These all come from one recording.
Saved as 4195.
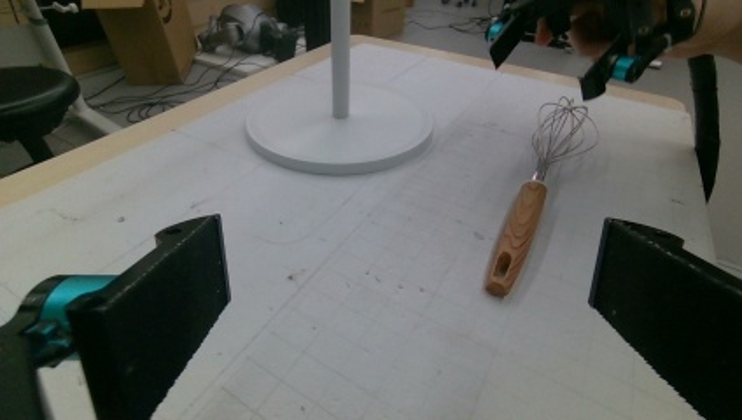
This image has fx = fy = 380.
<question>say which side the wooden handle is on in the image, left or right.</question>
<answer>Right.</answer>
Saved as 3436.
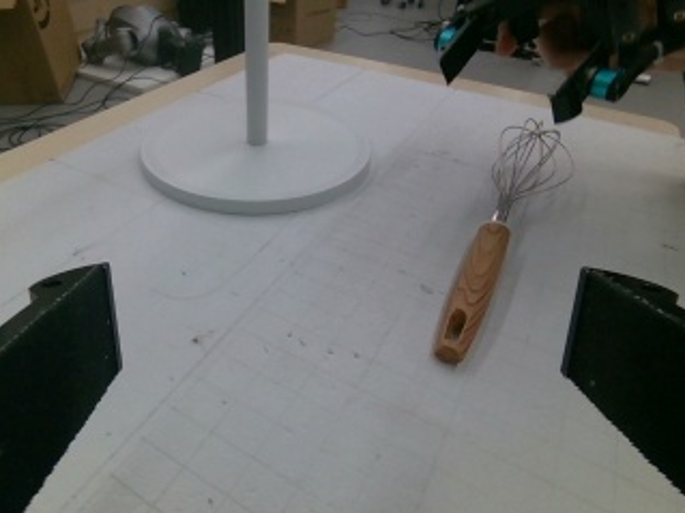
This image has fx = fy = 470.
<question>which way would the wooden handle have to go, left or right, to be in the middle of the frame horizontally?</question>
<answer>Left.</answer>
